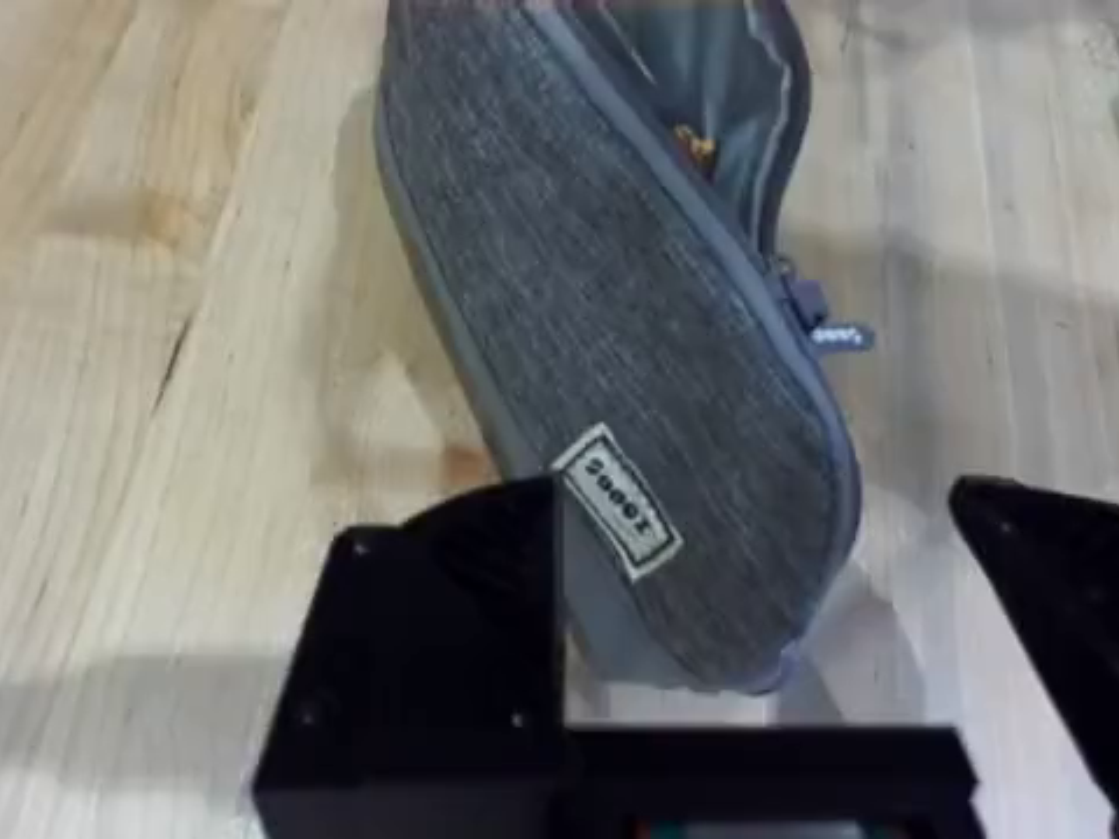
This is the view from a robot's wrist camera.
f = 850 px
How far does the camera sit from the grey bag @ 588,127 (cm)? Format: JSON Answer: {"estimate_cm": 19.4}
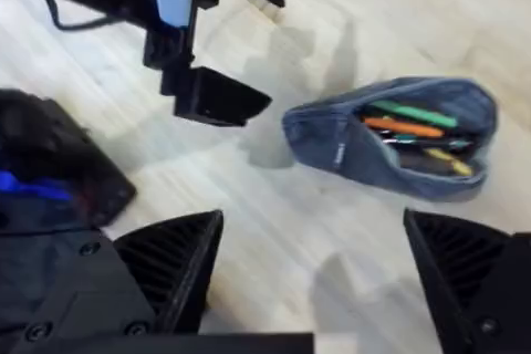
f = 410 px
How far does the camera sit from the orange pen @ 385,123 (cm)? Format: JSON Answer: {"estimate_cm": 43.9}
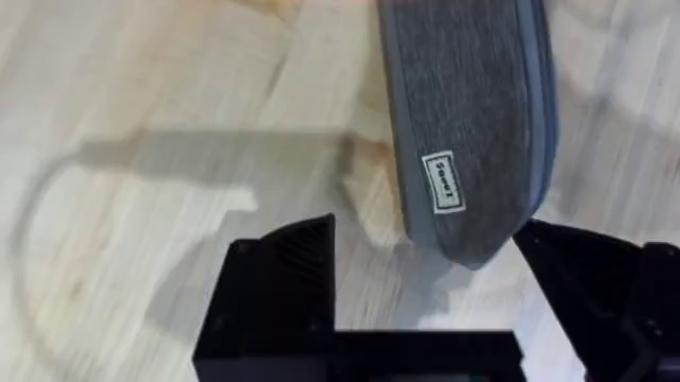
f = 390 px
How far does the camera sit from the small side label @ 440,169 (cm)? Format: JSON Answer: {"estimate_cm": 23.9}
